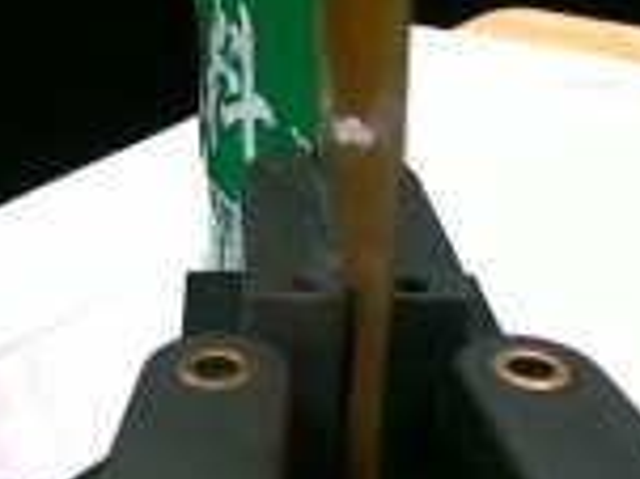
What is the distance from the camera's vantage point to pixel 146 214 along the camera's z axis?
433 millimetres

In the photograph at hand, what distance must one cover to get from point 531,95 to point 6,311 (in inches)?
9.21

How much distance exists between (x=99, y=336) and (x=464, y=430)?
145mm

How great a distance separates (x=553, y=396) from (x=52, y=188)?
432 mm

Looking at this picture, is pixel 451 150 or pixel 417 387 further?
pixel 451 150

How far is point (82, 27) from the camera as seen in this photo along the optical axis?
3.573 feet

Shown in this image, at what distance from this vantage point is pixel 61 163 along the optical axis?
1.128m

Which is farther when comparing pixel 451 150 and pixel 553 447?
pixel 451 150

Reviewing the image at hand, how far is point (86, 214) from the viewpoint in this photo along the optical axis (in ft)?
1.451

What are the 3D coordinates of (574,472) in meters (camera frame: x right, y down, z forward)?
(0.016, 0.015, 0.063)

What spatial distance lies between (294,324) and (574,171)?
0.214 metres

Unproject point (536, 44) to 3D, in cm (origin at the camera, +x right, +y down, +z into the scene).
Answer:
(13.0, -11.9, 56.7)

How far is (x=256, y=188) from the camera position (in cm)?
10.9

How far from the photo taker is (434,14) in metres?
1.535

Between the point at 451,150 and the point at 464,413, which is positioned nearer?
the point at 464,413

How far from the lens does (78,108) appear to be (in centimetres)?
111.8

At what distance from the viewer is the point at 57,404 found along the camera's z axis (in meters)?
0.202
